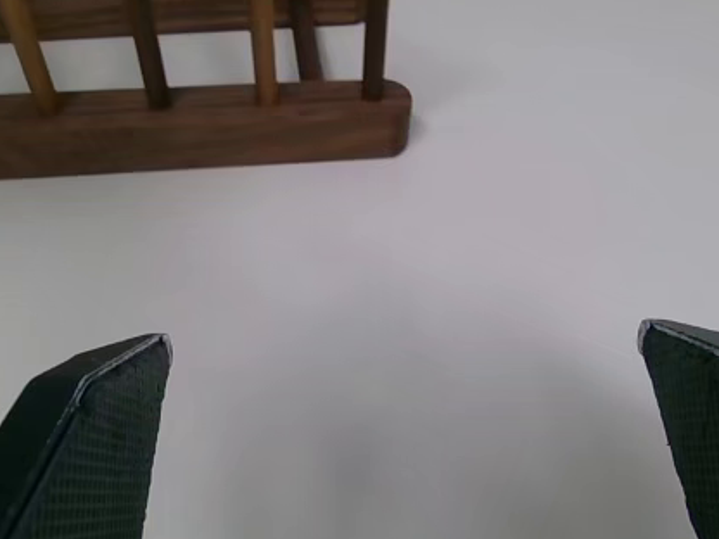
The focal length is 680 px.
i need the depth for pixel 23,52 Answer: 8.6 inches
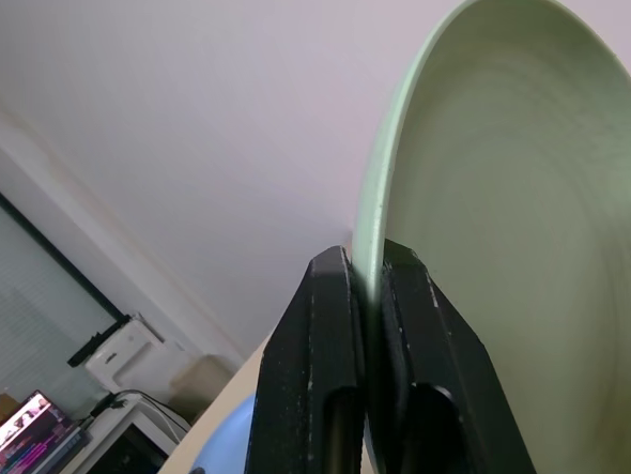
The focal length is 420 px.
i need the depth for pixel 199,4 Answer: 31.1 inches
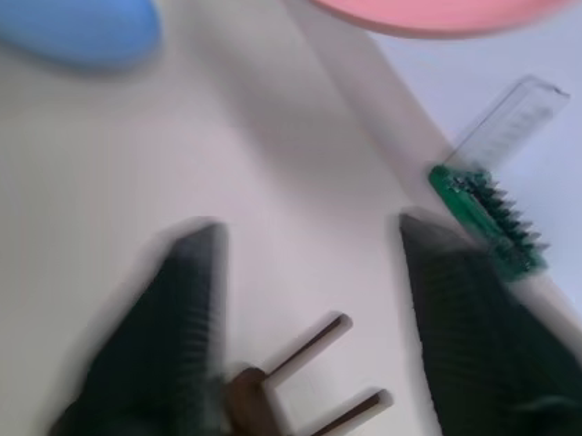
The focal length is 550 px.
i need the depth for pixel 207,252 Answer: 3.2 inches
